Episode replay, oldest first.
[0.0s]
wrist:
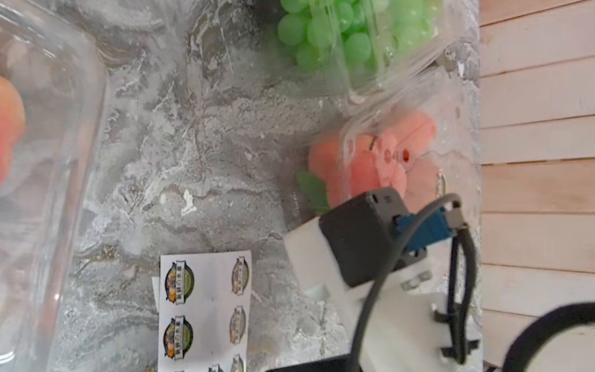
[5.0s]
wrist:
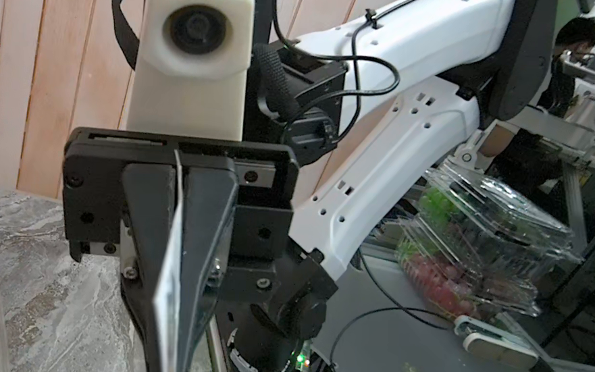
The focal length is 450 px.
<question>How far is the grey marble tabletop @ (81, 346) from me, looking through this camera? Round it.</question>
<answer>0.41 metres</answer>
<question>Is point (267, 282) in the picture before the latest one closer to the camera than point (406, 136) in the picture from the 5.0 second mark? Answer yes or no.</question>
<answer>Yes</answer>
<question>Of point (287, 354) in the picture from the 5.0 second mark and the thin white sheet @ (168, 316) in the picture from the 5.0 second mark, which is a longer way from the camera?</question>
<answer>Point (287, 354) in the picture from the 5.0 second mark</answer>
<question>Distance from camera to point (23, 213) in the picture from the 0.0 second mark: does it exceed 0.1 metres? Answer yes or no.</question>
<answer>Yes</answer>
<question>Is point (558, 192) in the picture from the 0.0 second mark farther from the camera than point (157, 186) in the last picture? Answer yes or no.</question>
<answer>Yes</answer>
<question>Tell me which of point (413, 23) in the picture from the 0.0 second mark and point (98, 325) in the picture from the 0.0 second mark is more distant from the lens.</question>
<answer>Point (413, 23) in the picture from the 0.0 second mark</answer>
